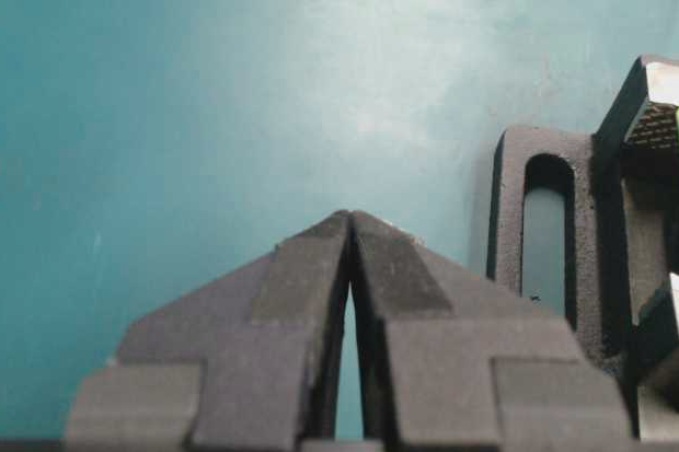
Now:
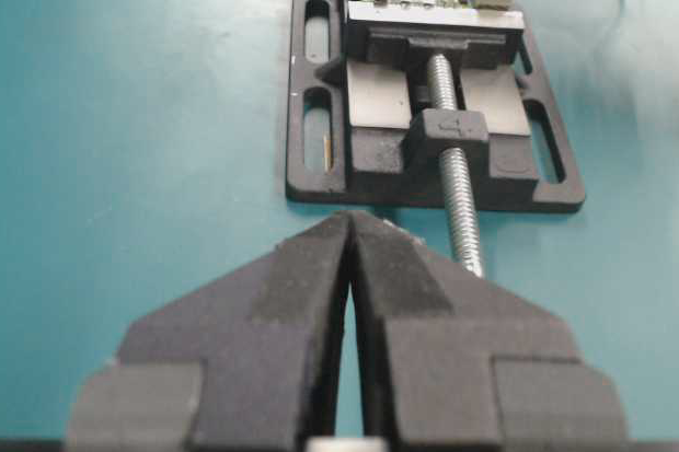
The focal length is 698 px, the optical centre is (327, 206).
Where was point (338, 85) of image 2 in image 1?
hidden
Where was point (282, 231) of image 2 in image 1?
out of view
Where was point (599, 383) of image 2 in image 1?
on the gripper
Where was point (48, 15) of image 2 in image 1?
[44, 145]
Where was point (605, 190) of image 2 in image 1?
out of view
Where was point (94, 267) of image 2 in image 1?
out of view
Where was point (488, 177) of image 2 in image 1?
out of view
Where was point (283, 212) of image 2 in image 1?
out of view
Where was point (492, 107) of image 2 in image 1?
out of view
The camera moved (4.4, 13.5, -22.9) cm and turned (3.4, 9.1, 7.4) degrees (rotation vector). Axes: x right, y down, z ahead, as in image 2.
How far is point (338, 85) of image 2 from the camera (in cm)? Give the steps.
In image 1: hidden, so can't triangulate
Estimated depth ~ 42.3 cm
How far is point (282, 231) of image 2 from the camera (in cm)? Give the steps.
In image 1: out of view, so can't triangulate
Estimated depth ~ 35.9 cm
